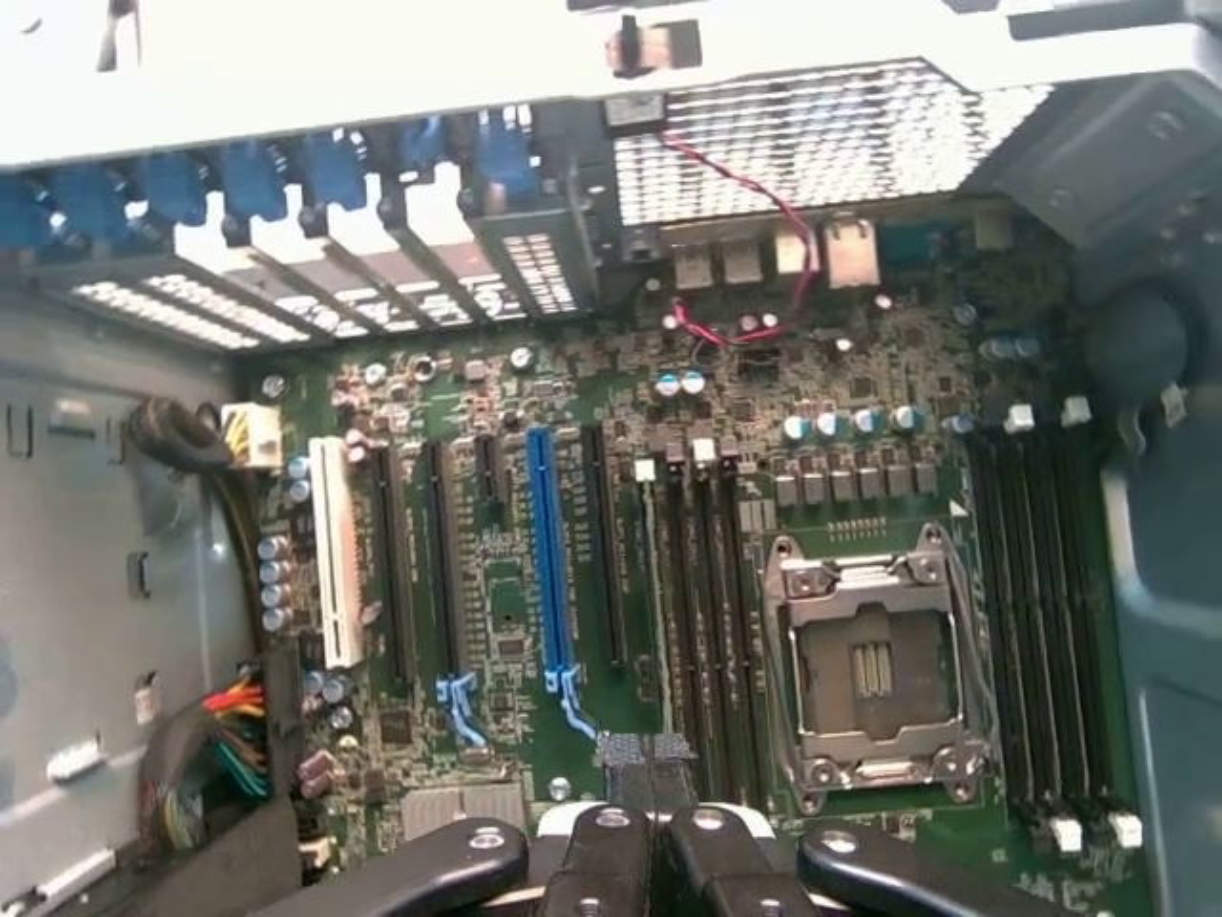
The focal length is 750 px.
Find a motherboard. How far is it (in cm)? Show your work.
Location: (804, 554)
Edges: (300, 648), (1106, 556)
Span in the image = √((1106 − 300)² + (648 − 556)²) = 811 px
Actual span ≈ 30.8 cm
Distance = focal length × actual span ÷ span in the image = 750 × 30.8 ÷ 811 = 28.5 cm
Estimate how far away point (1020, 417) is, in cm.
26.5
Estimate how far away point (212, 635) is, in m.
0.27
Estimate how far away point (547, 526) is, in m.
0.28
